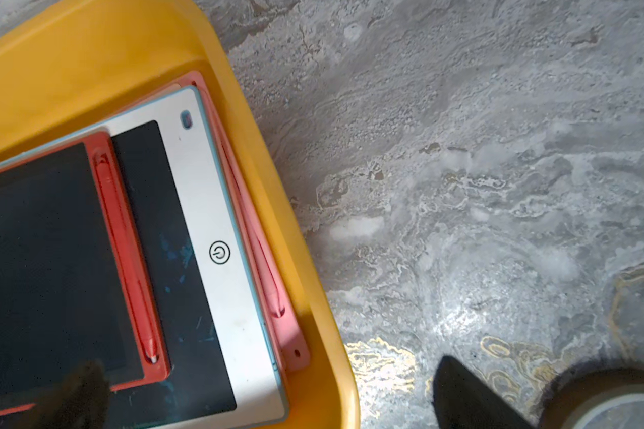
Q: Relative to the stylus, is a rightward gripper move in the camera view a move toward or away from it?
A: away from
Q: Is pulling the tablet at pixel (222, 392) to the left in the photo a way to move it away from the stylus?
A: no
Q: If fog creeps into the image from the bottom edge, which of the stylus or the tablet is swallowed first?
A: the tablet
